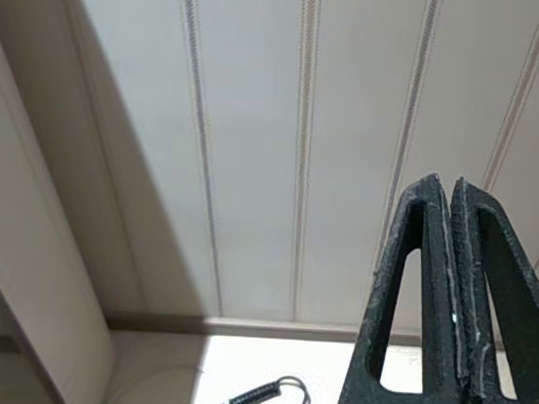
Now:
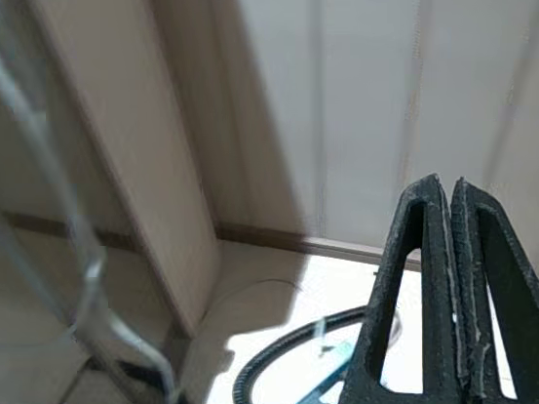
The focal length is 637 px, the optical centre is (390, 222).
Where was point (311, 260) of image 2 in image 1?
[213, 341]
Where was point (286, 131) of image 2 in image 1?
[175, 213]
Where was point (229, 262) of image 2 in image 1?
[124, 353]
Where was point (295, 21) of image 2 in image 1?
[177, 107]
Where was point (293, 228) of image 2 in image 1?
[192, 311]
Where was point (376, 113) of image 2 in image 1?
[266, 190]
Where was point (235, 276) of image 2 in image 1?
[132, 367]
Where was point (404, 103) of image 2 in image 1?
[293, 179]
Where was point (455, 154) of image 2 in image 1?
[350, 226]
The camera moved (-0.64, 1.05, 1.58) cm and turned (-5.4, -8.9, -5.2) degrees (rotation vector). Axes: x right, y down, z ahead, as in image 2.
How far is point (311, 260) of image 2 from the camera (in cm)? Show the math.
Same point in image 1: (213, 341)
Lens distortion: small
Corrected for the turn = (213, 341) rotated by (5.4, 8.9, 5.2) degrees = (310, 266)
Shift in y = 266 - 260 = 6 px, too small to triangulate
Estimated depth ≈ 113.1 cm
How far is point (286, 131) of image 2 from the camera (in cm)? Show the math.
Same point in image 1: (175, 213)
Lens distortion: small
Corrected for the turn = (175, 213) rotated by (5.4, 8.9, 5.2) degrees = (284, 140)
Shift in y = 140 - 131 = 9 px, too small to triangulate
Estimated depth ≈ 90.7 cm
